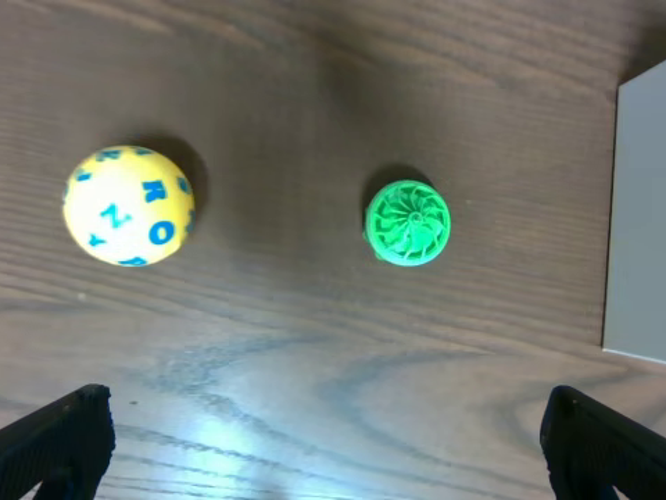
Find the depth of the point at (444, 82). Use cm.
Around 30.8 centimetres.
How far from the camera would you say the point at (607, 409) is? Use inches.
The camera is 3.2 inches from the point at (607, 409).
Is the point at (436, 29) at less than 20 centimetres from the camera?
No.
